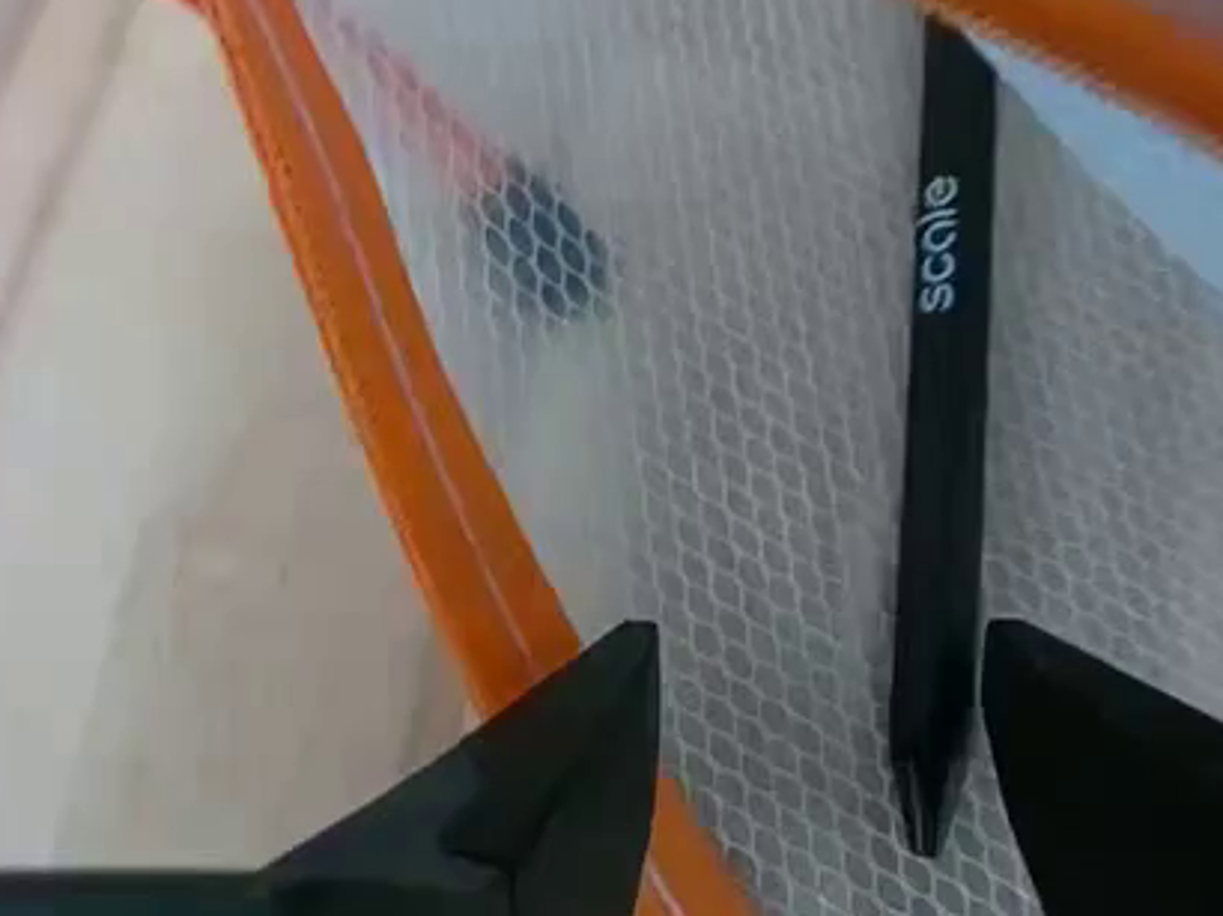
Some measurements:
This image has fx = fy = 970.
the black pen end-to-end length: 4 inches
